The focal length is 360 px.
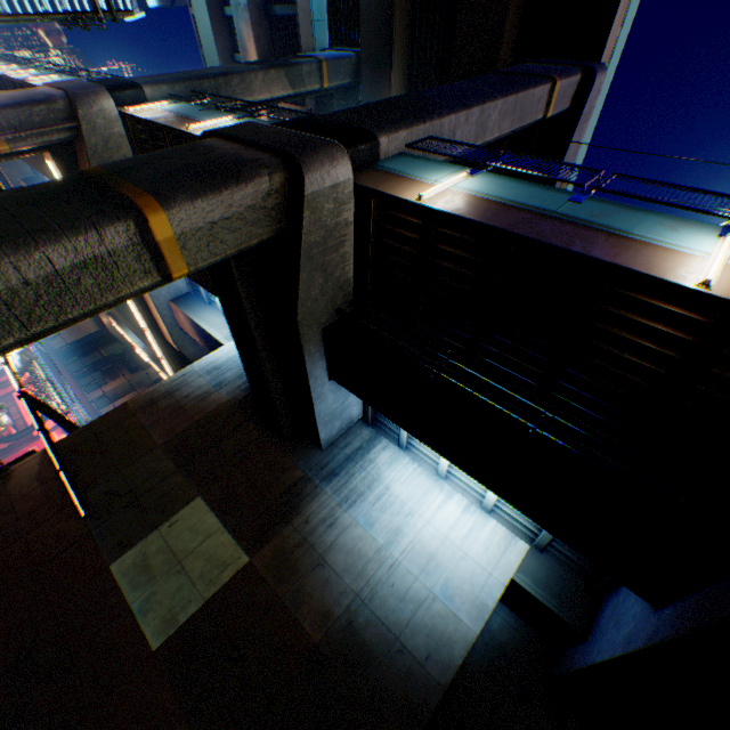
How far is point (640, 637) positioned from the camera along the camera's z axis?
7.08 m

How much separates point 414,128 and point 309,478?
11452mm

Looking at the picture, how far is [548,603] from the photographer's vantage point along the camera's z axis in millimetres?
10102

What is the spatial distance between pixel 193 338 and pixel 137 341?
26774mm

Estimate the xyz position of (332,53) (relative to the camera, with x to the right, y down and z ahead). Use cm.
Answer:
(-211, -2023, 2367)

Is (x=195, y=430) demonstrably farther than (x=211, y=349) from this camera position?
No

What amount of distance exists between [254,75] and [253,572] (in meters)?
23.3

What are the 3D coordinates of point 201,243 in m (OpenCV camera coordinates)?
(-3.19, -2.37, 7.12)

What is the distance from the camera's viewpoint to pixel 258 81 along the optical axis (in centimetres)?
1969

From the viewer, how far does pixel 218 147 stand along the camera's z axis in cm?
842

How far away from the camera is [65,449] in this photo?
14.0 meters

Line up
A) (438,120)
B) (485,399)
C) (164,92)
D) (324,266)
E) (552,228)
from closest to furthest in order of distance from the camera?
(552,228) → (485,399) → (324,266) → (438,120) → (164,92)

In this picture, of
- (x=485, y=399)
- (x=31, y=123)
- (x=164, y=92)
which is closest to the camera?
(x=485, y=399)

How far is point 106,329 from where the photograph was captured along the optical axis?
50.8 m

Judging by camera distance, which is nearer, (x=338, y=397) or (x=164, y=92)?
(x=338, y=397)

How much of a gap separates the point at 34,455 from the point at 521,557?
57.7ft

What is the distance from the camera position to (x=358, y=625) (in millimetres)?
9820

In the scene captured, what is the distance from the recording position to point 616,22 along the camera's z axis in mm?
15875

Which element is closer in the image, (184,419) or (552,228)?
(552,228)

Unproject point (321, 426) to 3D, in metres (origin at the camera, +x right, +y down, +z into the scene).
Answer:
(-1.53, 2.13, 12.76)

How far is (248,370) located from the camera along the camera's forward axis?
12555 mm

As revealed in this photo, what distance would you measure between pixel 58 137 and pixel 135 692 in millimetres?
19578

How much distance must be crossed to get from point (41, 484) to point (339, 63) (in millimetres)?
26640
